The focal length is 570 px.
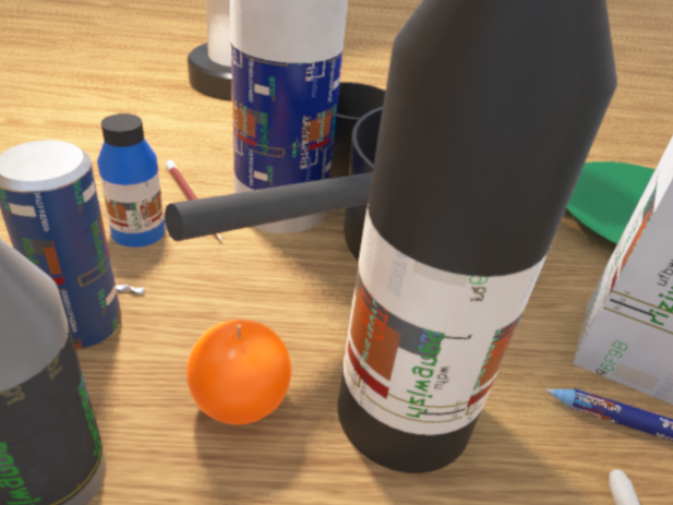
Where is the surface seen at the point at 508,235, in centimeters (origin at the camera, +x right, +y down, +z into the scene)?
(6.9, -0.7, 22.8)

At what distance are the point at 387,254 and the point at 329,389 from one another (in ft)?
0.509

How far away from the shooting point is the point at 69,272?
34.0 centimetres

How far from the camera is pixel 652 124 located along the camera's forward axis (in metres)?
0.778

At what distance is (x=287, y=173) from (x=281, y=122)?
0.046 m

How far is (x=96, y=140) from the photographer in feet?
1.991

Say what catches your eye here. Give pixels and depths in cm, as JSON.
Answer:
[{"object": "can", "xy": [61, 230], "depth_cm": 32.2}, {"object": "bottle", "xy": [130, 182], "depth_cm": 43.6}]

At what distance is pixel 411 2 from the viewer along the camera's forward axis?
3.782 feet

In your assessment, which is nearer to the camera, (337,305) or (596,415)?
(596,415)

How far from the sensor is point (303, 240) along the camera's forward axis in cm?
50.3

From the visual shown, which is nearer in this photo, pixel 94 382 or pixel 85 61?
pixel 94 382

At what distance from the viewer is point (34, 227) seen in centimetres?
31.6

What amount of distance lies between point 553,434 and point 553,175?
220 millimetres

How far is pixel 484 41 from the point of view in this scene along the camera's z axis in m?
0.192

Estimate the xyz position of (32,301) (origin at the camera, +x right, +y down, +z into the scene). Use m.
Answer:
(-0.122, 0.020, 0.227)

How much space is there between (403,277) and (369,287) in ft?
0.093

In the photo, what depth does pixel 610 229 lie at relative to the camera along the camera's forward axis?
0.554 metres
